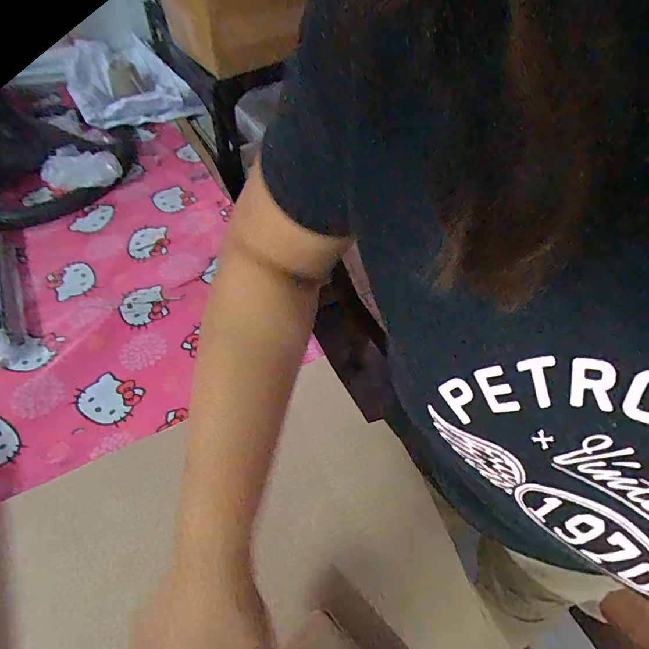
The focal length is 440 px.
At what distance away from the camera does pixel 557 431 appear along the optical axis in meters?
0.206

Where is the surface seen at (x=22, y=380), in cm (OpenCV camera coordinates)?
(-42.7, 7.8, 62.5)

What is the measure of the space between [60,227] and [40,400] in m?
0.354

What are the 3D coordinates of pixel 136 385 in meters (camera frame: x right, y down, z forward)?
(-0.265, 0.087, 0.626)

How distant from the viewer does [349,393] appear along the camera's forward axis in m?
0.586

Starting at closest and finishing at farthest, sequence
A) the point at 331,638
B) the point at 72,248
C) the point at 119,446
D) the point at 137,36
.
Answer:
1. the point at 331,638
2. the point at 119,446
3. the point at 72,248
4. the point at 137,36

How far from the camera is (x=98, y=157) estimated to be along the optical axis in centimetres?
79.5

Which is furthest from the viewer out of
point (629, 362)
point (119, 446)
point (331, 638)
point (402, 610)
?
point (119, 446)

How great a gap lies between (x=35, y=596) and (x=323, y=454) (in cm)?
34.6

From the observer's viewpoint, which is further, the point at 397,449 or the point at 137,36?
the point at 137,36

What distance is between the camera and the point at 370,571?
53.0 cm

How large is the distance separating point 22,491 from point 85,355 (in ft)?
0.642

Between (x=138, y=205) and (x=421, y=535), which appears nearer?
(x=421, y=535)

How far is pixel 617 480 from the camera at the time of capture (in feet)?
0.649

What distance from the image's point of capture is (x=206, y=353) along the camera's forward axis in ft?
1.037

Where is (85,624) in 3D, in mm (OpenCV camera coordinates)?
(-250, 315, 464)

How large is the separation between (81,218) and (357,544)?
2.391 ft

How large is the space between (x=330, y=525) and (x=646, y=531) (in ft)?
1.355

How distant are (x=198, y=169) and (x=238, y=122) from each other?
13.6cm

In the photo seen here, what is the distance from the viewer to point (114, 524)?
51.1cm

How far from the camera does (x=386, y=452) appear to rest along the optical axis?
0.583 metres

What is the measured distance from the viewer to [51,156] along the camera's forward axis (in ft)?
2.587

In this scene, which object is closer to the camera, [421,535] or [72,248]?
[421,535]
